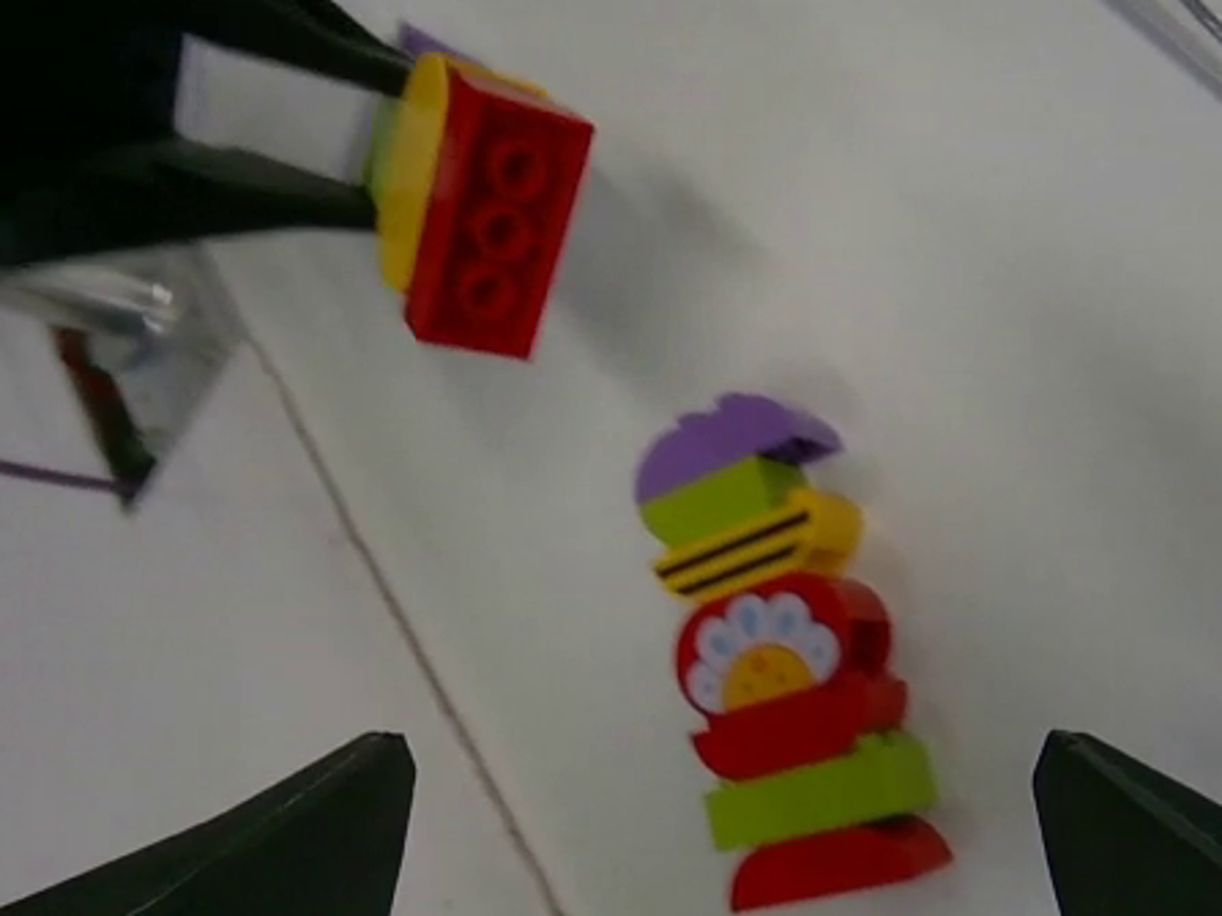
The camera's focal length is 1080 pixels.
Give me the range from the camera to the green lego at [881, 783].
Answer:
30.3 cm.
Give me the range from the camera to the red lego at [512, 162].
Answer:
26.1 cm.
would the red lego at [512, 162] be more than 2 cm across
Answer:
Yes.
Length of the red lego at [512, 162] (longest side)?
Answer:
6.4 cm.
